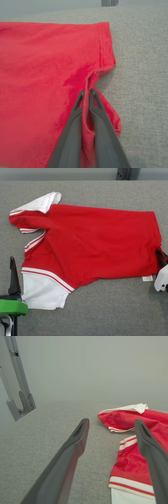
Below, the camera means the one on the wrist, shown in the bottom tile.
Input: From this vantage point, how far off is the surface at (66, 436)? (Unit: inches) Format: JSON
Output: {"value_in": 11.1}
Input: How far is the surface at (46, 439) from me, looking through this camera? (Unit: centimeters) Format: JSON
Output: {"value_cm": 28.1}
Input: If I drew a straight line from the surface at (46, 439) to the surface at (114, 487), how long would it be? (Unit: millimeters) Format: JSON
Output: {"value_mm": 181}
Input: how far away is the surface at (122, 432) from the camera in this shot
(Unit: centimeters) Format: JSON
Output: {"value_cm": 27.0}
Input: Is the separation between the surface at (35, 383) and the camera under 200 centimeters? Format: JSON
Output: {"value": true}
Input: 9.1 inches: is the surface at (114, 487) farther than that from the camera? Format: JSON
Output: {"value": false}
